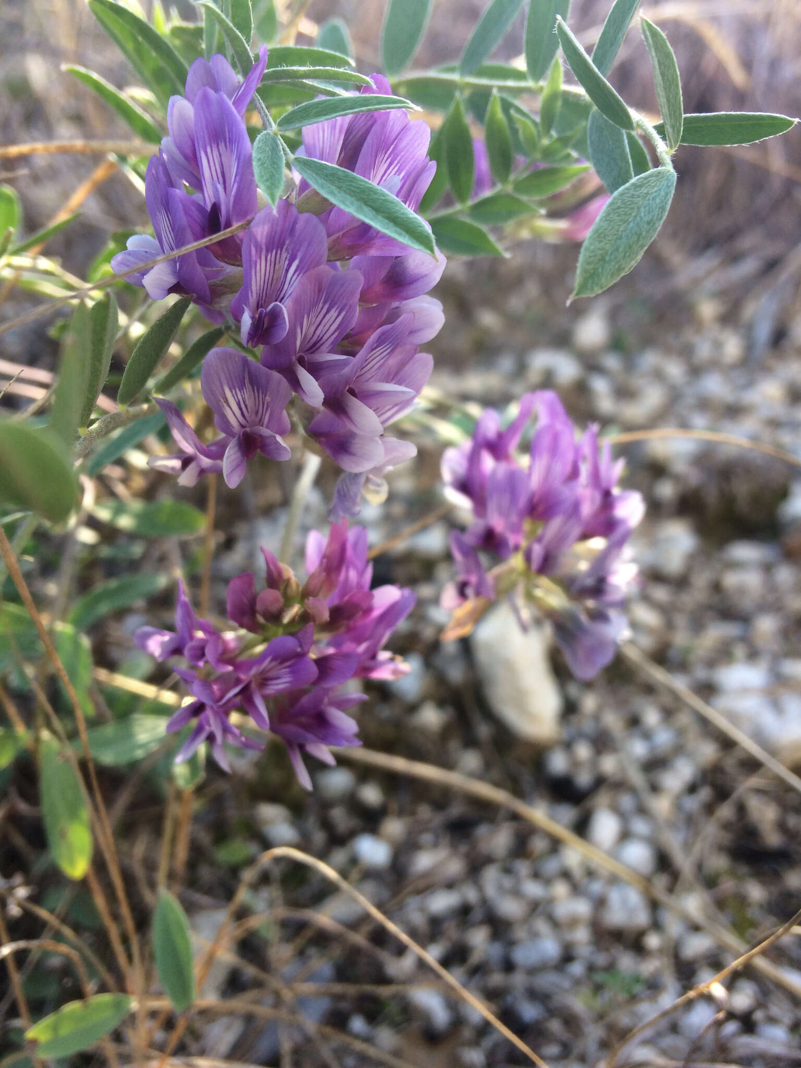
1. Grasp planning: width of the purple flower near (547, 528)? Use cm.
around 2.3cm
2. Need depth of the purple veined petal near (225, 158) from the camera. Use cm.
around 10.5cm
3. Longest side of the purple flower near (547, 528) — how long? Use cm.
around 3.3cm
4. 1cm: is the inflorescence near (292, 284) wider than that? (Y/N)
Y
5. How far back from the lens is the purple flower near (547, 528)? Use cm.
around 14.2cm
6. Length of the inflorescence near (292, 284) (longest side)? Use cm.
around 4.2cm
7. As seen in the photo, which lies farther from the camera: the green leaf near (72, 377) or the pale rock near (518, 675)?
the pale rock
